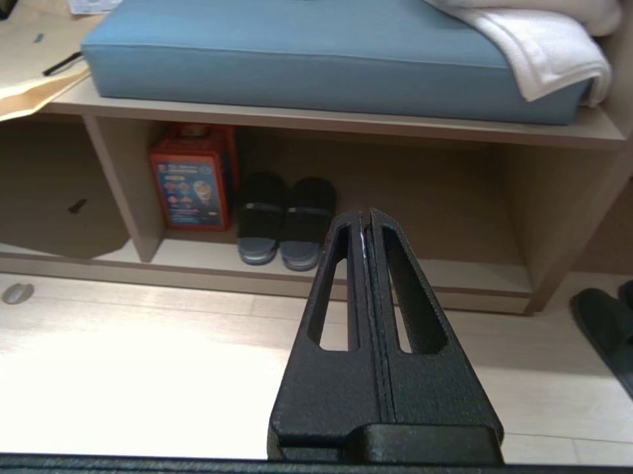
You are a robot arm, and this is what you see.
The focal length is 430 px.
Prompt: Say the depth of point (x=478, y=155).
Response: approximately 113.8 cm

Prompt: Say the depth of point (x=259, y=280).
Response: approximately 88.6 cm

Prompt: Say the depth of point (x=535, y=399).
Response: approximately 76.1 cm

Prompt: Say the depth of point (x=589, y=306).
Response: approximately 87.5 cm

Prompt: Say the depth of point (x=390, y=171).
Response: approximately 109.2 cm

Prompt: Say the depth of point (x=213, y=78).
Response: approximately 61.2 cm

